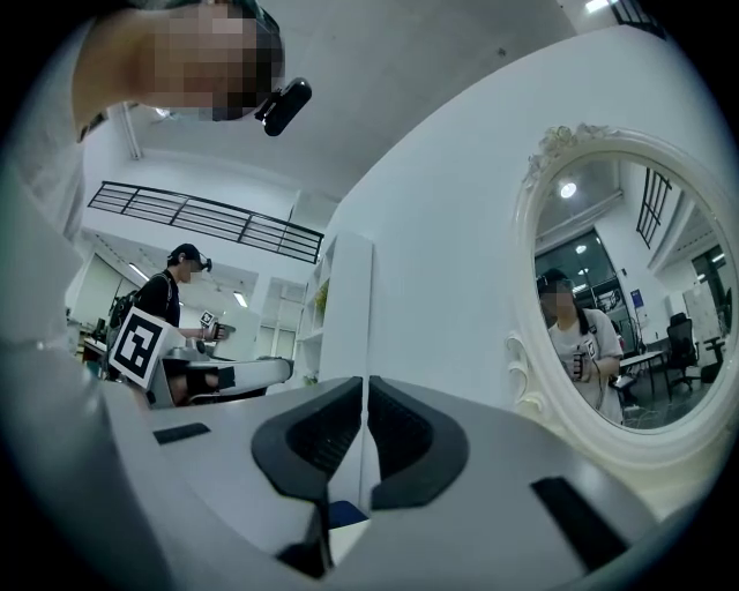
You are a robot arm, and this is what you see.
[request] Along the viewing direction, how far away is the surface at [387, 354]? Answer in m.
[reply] About 0.735 meters.
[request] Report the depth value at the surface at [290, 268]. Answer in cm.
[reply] That's 304.7 centimeters.
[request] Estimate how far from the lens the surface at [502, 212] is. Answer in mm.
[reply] Looks like 414 millimeters.
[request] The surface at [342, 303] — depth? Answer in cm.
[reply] The surface at [342, 303] sits about 89.2 centimeters away.
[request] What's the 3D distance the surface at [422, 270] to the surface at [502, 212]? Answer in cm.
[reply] My estimate is 35.6 centimeters.
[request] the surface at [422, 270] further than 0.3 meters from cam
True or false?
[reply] True.
